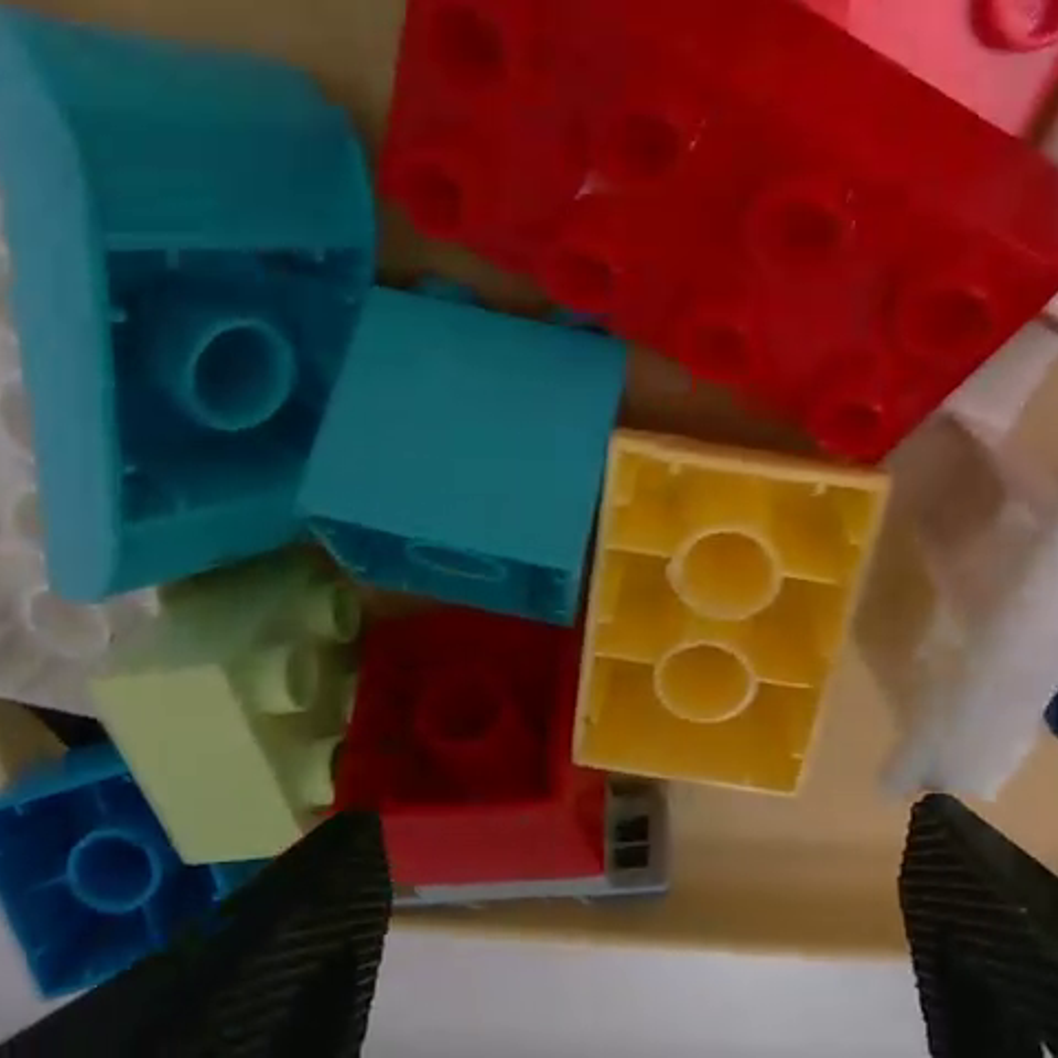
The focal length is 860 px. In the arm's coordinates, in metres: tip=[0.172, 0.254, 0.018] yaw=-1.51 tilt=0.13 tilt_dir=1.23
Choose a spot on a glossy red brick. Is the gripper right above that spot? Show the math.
Glossy red brick: pixel (457, 750)
Spot straight below the gripper: (666, 742)
Gap right in the image ≈ -0.028 m
Gap up in the image ≈ -0.003 m
Image right, in the arm's axes = (cos(yaw), sin(yaw)) = (cos(-1.51), sin(-1.51)) = (0.061, -0.998)
Image up, in the arm's axes = (-sin(yaw), cos(yaw)) = (0.998, 0.061)
Move = gap right × image right + gap up × image up = -0.028 × (0.061, -0.998) + (-0.003) × (0.998, 0.061) = (-0.005, 0.028) m
New position = tip + move = (0.172, 0.254) + (-0.005, 0.028) = (0.167, 0.282) m
Distance to move = √((-0.005)² + 0.028²) = 0.028 m
Lined up (within 0.02 m)? 0.028 ≥ 0.02, so no
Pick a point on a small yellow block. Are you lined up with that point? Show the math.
Small yellow block: pixel (730, 549)
Spot straight below the gripper: (666, 742)
Gap right in the image ≈ 0.008 m
Gap up in the image ≈ 0.026 m
Image right, in the arm's axes = (cos(yaw), sin(yaw)) = (cos(-1.51), sin(-1.51)) = (0.061, -0.998)
Image up, in the arm's axes = (-sin(yaw), cos(yaw)) = (0.998, 0.061)
Move = gap right × image right + gap up × image up = 0.008 × (0.061, -0.998) + 0.026 × (0.998, 0.061) = (0.026, -0.006) m
New position = tip + move = (0.172, 0.254) + (0.026, -0.006) = (0.198, 0.248) m
Distance to move = √(0.026² + (-0.006)²) = 0.027 m
Lined up (within 0.02 m)? 0.027 ≥ 0.02, so no
